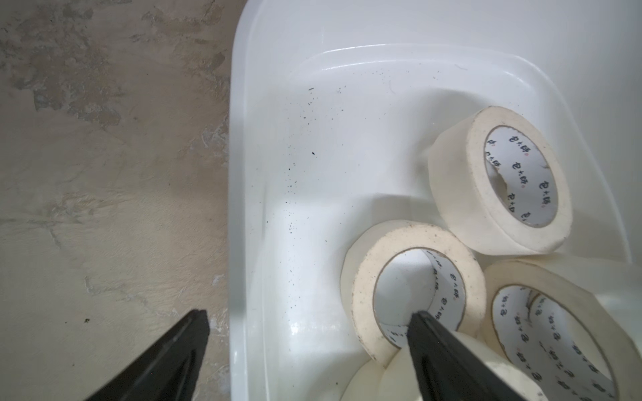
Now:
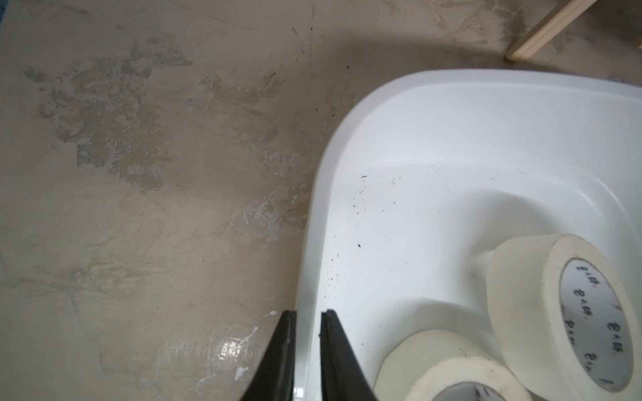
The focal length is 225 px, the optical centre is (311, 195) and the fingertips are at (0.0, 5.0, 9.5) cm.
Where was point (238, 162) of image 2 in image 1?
[189, 90]
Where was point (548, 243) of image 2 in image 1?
[475, 113]
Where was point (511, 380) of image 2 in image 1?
[454, 241]
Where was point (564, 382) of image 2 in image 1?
[487, 219]
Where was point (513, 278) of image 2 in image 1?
[446, 149]
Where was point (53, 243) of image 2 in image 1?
[25, 184]
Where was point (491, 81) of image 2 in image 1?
out of view
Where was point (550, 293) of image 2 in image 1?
[474, 150]
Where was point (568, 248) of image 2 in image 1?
[496, 117]
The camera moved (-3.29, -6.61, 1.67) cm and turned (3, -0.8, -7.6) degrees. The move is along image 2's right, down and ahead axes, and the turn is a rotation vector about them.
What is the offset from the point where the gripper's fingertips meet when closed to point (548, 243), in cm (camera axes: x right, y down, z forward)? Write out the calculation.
In image 1: (475, 113)
Lens distortion: small, but non-square pixels can throw off triangulation
Depth ≈ 15.8 cm
Right of the camera ≈ 16.7 cm
Down from the camera ≈ 3.2 cm
From the fingertips = (right, down, depth) - fingertips = (16.7, 3.2, 15.8) - (0.0, 5.0, 9.5) = (16.7, -1.8, 6.3) cm
Between the fingers? no
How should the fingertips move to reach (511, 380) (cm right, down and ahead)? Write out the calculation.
In image 1: (454, 241)
Lens distortion: small, but non-square pixels can throw off triangulation
Depth ≈ 16.4 cm
Right of the camera ≈ 14.6 cm
Down from the camera ≈ 12.7 cm
From the fingertips = (right, down, depth) - fingertips = (14.6, 12.7, 16.4) - (0.0, 5.0, 9.5) = (14.6, 7.7, 6.9) cm
Between the fingers? no
